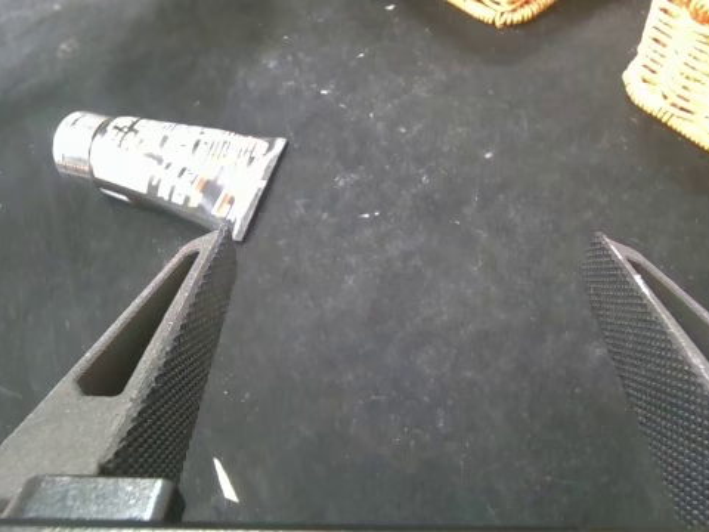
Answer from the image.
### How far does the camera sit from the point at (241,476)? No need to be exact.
22 centimetres

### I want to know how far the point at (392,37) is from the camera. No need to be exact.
33 centimetres

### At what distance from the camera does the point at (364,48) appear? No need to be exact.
33 centimetres

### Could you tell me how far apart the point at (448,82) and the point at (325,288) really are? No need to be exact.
15 centimetres

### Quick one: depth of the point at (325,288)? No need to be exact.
25 centimetres

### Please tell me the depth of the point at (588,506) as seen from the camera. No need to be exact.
17 centimetres

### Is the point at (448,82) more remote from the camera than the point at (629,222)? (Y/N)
Y

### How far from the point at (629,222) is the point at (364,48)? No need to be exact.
21 centimetres

